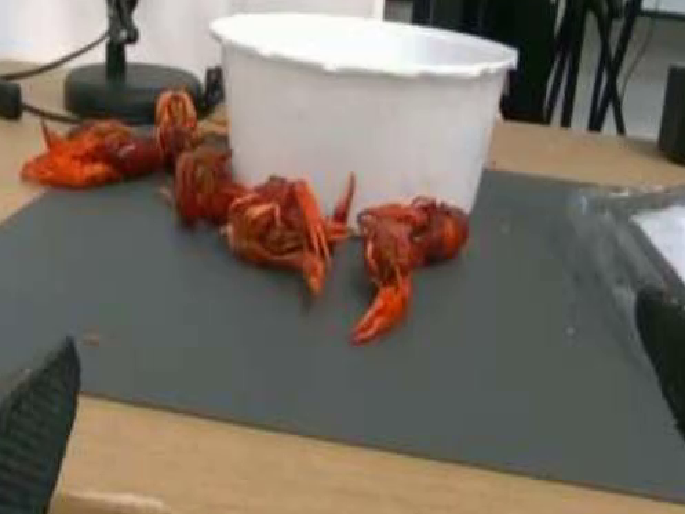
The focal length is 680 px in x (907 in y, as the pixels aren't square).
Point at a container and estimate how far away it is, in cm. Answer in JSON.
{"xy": [336, 95], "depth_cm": 40.9}
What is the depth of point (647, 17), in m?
2.48
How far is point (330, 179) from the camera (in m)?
0.43
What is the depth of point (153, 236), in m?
0.43
